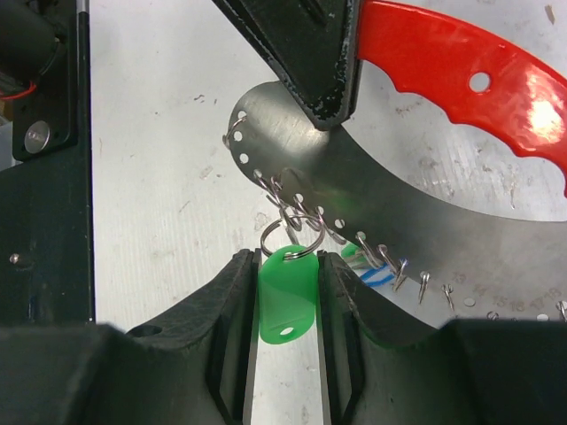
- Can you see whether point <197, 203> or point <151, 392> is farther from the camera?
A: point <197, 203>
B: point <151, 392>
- A: point <197, 203>
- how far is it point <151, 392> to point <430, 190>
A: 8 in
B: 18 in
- A: 8 in
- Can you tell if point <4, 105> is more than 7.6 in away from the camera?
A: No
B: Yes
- B: Yes
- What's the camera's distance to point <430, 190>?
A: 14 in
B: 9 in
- B: 9 in
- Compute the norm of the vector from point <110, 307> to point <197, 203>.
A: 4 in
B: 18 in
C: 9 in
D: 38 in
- A: 4 in
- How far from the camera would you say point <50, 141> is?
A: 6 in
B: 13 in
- B: 13 in
